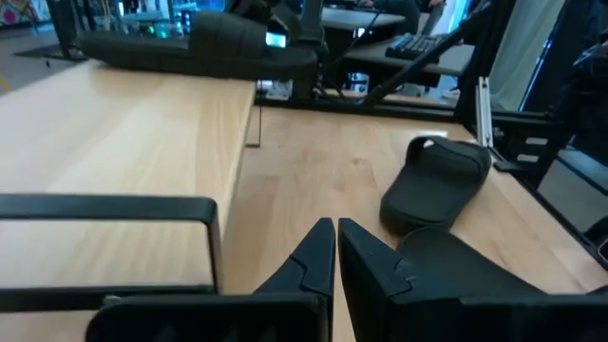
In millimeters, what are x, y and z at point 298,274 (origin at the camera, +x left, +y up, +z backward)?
(2, -21, -65)

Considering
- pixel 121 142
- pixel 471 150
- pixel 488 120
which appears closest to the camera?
pixel 121 142

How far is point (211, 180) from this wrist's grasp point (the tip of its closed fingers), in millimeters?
84

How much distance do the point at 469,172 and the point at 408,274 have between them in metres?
0.429

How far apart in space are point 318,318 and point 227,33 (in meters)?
0.333

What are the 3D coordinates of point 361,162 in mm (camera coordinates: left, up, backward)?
(-90, 19, -506)

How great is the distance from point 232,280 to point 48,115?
0.196 m

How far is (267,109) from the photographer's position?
0.683m

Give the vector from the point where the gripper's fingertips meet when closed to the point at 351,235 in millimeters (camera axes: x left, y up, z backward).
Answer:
(-3, 2, 20)

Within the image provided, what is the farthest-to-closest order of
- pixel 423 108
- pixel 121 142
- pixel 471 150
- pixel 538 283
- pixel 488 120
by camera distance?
pixel 423 108 > pixel 488 120 > pixel 471 150 > pixel 538 283 > pixel 121 142

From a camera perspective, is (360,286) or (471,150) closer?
(360,286)

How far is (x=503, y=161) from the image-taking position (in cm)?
53.8

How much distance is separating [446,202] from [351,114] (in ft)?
1.210

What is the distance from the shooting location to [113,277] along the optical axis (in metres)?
0.112

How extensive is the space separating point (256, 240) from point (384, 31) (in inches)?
43.13

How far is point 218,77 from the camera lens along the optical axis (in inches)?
12.84

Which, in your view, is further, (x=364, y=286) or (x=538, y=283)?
(x=538, y=283)

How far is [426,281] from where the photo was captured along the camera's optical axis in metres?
0.062

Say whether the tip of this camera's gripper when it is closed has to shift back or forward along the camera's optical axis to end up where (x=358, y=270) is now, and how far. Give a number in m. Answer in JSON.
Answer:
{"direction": "back", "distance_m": 0.030}

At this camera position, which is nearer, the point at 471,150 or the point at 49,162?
the point at 49,162

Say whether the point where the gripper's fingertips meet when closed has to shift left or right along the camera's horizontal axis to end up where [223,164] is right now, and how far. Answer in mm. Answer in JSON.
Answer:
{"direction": "left", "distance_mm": 58}

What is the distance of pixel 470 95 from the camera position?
2.175ft

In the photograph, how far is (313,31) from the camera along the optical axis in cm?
59.4

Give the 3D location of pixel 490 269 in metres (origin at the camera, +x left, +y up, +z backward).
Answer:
(-0.174, -0.089, -0.288)

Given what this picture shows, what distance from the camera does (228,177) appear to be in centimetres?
16.9

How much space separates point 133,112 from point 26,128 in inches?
2.47

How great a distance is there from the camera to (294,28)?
0.437 m
